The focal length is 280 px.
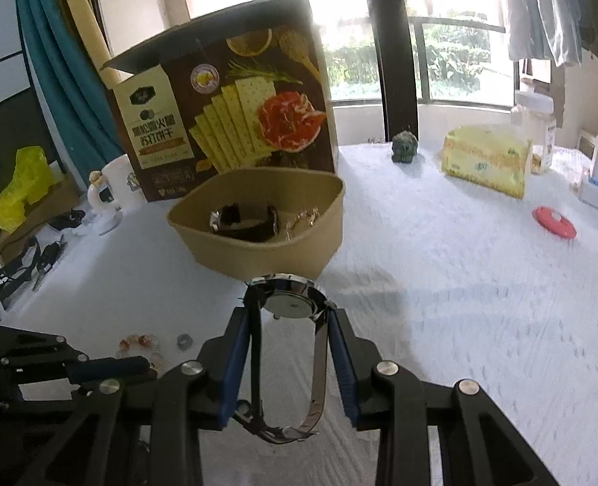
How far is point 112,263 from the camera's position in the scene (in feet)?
1.007

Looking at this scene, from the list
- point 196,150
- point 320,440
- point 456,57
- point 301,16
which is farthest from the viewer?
point 456,57

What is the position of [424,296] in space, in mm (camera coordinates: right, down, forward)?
(95, 40, 194)

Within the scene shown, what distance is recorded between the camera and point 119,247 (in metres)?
0.336

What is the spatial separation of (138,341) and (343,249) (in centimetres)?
20.4

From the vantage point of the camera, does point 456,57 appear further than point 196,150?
Yes

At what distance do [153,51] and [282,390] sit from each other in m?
0.433

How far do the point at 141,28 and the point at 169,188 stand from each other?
174.8 cm

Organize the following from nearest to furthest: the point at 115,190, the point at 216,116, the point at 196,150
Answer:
the point at 216,116 < the point at 196,150 < the point at 115,190

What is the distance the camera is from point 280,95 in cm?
30.6

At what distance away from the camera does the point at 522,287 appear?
0.170 m

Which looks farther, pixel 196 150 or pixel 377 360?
pixel 196 150

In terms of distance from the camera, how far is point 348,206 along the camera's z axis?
0.311 meters

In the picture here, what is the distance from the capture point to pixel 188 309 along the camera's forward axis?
0.228 meters

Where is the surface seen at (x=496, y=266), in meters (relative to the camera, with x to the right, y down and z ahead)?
(0.169, 0.020, 0.195)

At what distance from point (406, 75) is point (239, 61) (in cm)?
35.1

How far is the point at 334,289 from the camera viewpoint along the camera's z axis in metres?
0.219

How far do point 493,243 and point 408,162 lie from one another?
0.201 metres

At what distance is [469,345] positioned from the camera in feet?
0.498

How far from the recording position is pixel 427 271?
0.696 ft

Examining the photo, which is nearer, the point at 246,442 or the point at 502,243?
the point at 246,442

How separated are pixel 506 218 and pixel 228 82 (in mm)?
360

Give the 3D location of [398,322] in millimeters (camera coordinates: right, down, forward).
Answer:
(70, 55, 182)
